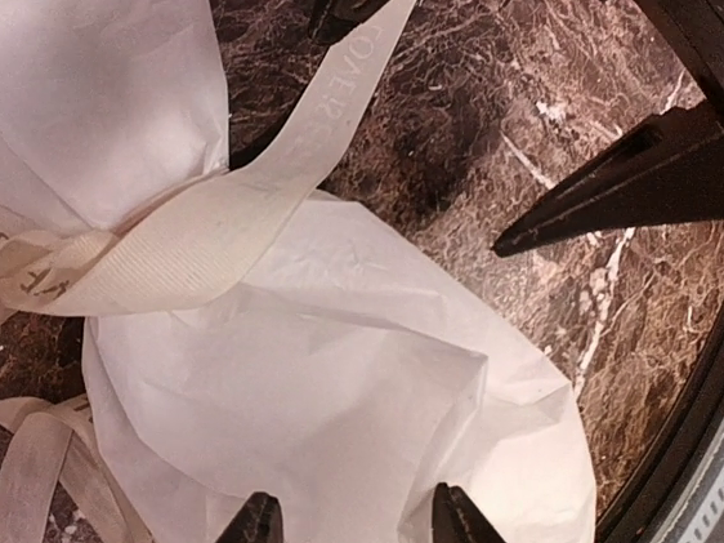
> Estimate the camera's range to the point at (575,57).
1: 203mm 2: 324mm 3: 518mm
1
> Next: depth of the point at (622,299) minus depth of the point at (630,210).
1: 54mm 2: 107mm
2
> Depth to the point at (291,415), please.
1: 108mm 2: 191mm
1
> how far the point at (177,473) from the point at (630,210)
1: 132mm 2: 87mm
1
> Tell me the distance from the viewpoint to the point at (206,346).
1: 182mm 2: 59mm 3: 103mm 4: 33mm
3
